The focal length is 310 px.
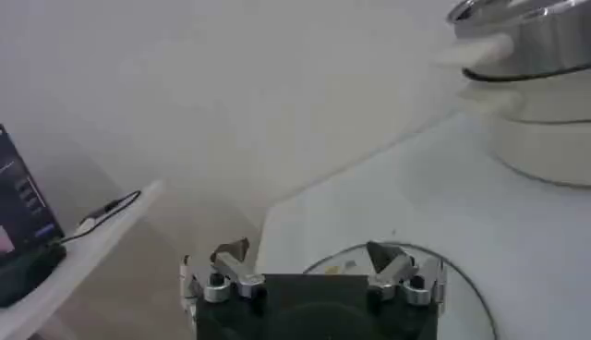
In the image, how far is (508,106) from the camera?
0.337 meters

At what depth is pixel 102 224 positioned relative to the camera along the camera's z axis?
0.521 m

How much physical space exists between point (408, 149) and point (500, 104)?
292mm

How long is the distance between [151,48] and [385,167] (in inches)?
21.18

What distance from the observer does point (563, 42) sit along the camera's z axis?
27.1 cm

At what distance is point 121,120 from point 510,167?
75.4cm

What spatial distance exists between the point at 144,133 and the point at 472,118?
70.1 cm

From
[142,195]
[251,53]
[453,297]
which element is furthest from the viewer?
[251,53]

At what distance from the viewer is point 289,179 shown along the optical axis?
0.735 meters

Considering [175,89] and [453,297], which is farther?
[175,89]

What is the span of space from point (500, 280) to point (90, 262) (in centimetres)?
49.2

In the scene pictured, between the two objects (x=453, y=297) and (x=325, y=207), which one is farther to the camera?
(x=325, y=207)

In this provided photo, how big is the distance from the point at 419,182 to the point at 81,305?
104.9cm

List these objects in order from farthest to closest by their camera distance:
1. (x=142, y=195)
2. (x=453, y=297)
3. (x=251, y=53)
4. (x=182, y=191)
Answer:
1. (x=182, y=191)
2. (x=251, y=53)
3. (x=142, y=195)
4. (x=453, y=297)

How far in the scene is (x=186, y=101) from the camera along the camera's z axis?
26.18 inches

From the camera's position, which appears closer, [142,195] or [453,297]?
[453,297]

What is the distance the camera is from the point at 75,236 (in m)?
0.536

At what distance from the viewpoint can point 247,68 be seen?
2.075 feet

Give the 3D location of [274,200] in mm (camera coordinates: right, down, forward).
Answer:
(-46, 74, 759)

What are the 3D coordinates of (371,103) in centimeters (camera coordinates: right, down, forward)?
(16.7, -14.4, 65.1)

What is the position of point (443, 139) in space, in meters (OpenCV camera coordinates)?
(0.292, -0.061, 0.590)

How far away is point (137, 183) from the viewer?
755mm

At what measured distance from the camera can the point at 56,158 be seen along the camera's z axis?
28.85 inches
